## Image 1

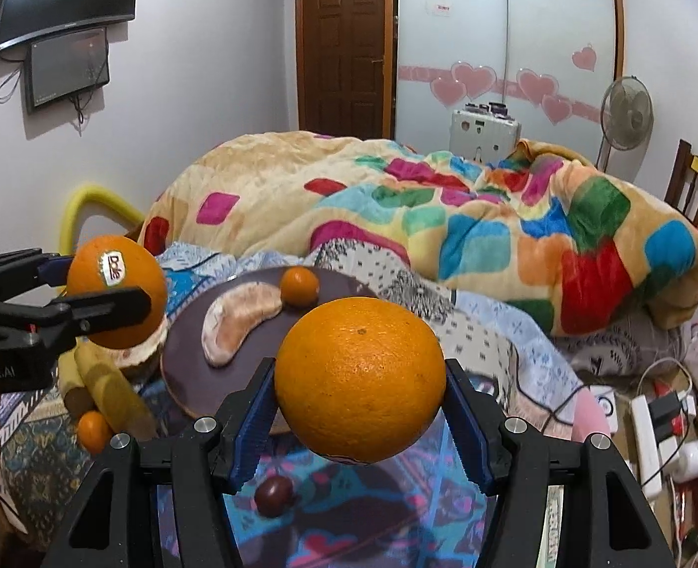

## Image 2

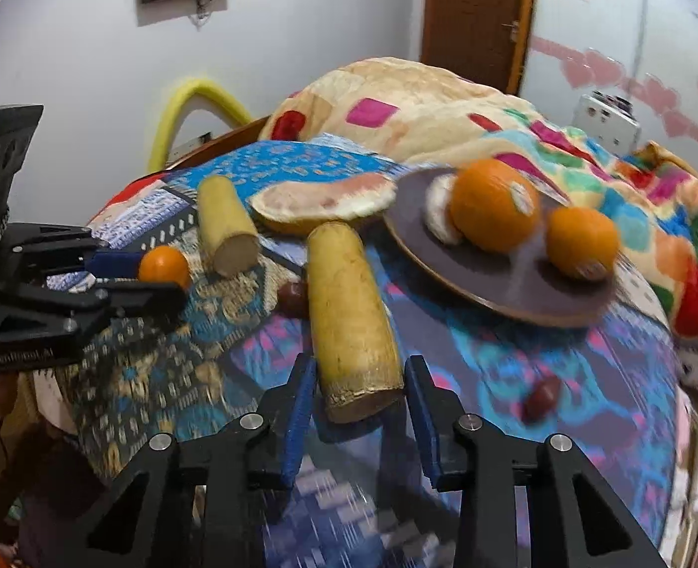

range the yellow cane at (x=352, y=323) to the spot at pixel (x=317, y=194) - 119 millimetres
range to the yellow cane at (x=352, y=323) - 120 millimetres
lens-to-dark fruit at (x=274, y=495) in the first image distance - 139 millimetres
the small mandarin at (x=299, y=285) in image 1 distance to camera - 275 millimetres
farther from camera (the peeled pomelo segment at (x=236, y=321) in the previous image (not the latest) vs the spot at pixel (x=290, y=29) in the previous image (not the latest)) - the spot at pixel (x=290, y=29) in the previous image (not the latest)
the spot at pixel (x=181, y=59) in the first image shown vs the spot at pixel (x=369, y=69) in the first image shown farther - the spot at pixel (x=369, y=69) in the first image shown
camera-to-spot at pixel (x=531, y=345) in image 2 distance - 152 millimetres
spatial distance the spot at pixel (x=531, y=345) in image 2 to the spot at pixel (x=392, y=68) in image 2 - 722 millimetres
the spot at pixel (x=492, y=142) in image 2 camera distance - 393 millimetres
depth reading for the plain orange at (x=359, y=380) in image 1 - 86 millimetres
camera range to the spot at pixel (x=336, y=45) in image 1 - 1982 millimetres
